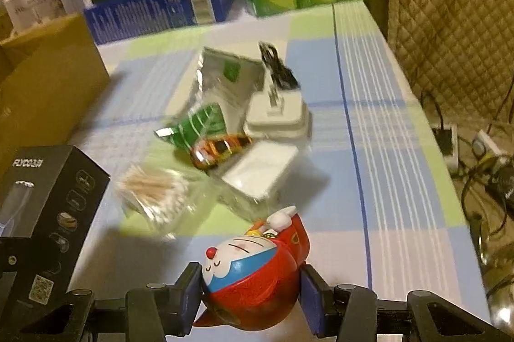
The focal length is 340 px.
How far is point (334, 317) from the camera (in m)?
0.093
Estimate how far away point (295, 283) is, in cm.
12.6
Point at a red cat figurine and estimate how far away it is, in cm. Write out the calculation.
Location: (252, 273)
Endpoints: (205, 260), (299, 274)
Size in pixels = sqrt((299 - 205)^2 + (274 - 260)^2) = 95 px
Real size ≈ 3.7 cm
Depth = focal length * real size / size in pixels = 340 * 3.7 / 95 = 13.2 cm
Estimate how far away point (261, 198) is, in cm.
26.4
